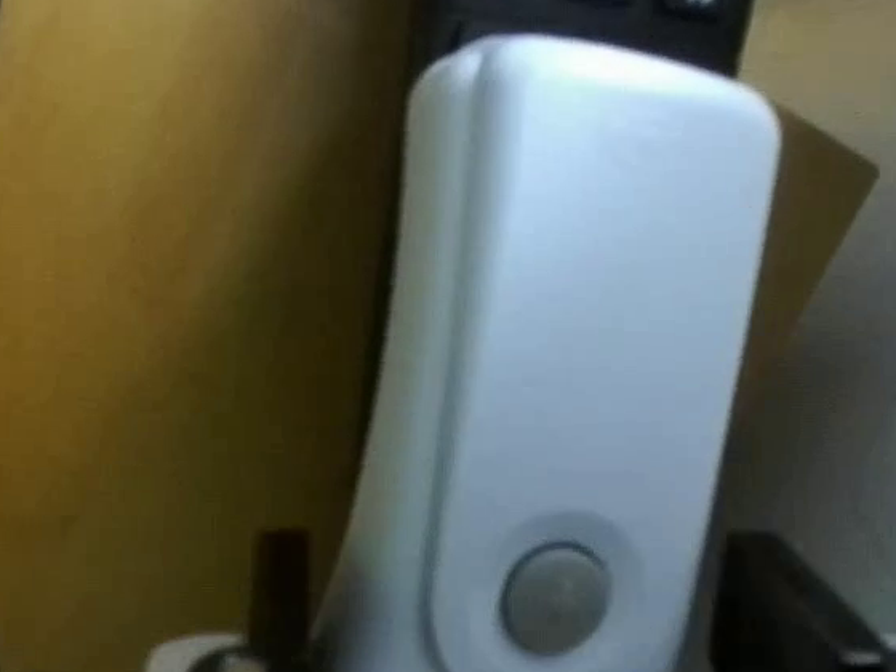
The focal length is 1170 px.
- If the white remote @ [596, 319] were shoved to the right across the picture, would it head toward the edge or the middle?
- The edge
- If the camera were level and pointing due north, would the white remote @ [596, 319] be toward the east or west?
- East
